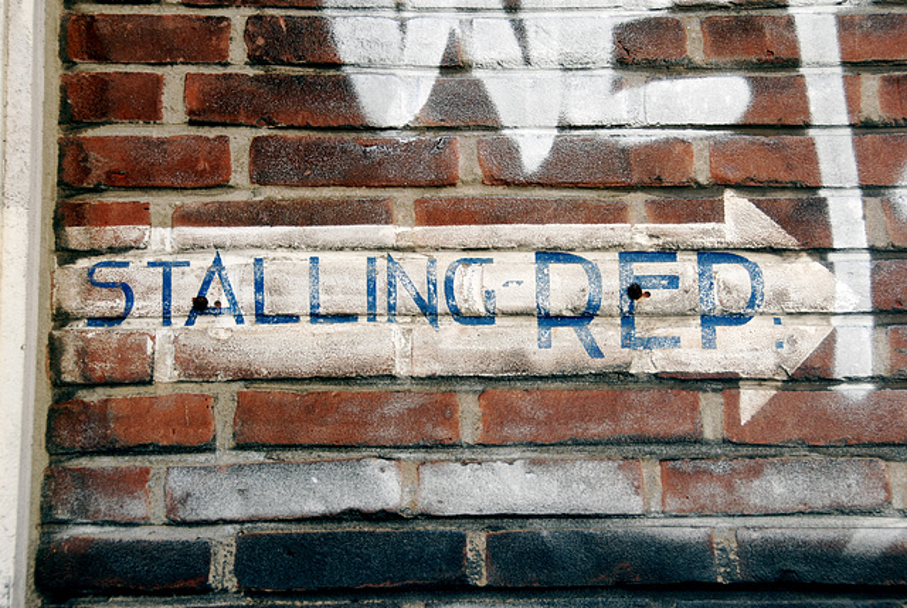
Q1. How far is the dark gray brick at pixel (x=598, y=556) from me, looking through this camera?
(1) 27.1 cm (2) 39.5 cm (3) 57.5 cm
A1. 3

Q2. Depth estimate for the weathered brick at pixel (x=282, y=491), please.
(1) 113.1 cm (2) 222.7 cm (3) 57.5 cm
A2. 3

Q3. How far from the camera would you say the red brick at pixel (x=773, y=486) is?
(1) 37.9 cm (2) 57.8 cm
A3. 2

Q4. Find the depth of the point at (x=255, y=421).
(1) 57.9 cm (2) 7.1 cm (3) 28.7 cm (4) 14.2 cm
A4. 1

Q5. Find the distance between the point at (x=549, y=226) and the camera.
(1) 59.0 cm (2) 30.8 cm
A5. 1

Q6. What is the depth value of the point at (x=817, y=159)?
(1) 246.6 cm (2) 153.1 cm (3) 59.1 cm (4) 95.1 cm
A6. 3

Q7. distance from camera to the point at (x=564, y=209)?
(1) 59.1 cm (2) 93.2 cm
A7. 1

